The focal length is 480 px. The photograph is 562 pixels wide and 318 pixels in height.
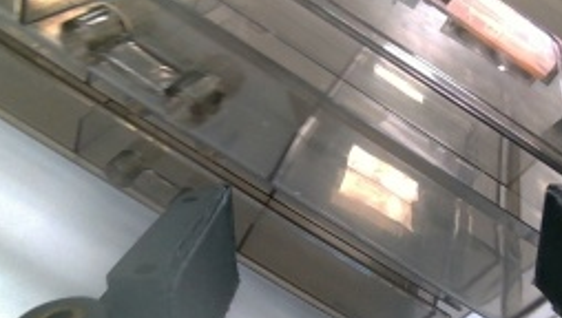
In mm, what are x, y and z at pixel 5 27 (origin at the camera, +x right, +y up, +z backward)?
(-87, 42, -168)

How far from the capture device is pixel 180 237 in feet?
0.261

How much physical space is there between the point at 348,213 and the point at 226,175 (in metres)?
0.046

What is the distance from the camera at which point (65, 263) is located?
6.52 inches

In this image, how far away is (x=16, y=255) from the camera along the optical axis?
0.533 ft

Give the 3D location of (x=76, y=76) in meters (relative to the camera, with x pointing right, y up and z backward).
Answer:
(-0.065, 0.026, -0.166)

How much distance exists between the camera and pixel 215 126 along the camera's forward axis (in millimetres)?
149

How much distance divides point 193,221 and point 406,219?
0.081 m

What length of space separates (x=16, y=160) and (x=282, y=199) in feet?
0.320

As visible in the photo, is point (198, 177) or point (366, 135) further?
point (198, 177)

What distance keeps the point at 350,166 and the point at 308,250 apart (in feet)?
0.144

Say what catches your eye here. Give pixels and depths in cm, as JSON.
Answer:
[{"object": "latch", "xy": [142, 58], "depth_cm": 15.1}]

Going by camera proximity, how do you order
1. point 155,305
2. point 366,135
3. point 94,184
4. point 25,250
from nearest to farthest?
point 155,305 → point 366,135 → point 25,250 → point 94,184

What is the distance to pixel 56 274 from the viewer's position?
0.533 feet

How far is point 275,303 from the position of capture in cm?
18.2

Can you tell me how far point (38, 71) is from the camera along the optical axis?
0.572 feet

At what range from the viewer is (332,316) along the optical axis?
0.611ft

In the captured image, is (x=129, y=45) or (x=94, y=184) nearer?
(x=129, y=45)
